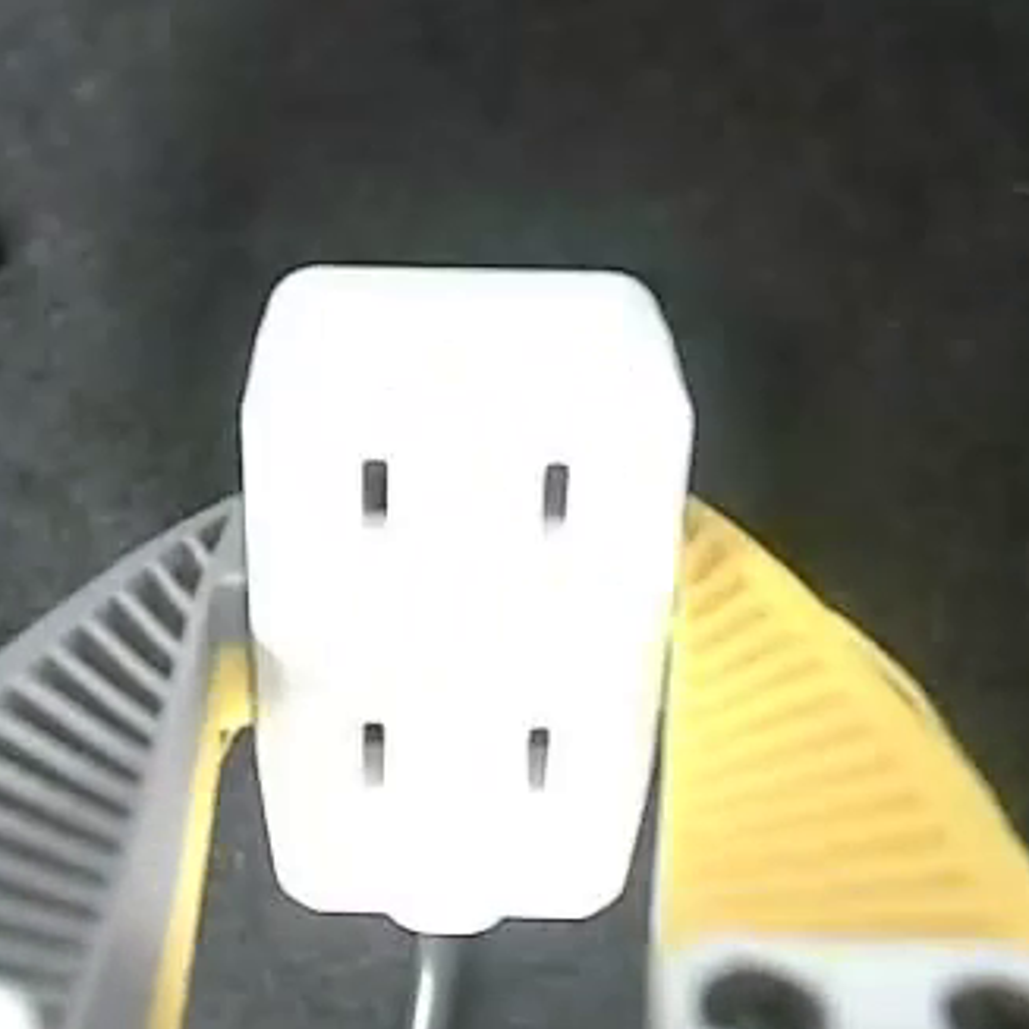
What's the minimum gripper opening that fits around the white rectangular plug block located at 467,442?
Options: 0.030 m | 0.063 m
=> 0.030 m
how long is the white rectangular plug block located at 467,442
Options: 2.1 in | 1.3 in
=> 2.1 in
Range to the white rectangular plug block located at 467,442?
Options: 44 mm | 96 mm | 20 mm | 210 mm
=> 96 mm
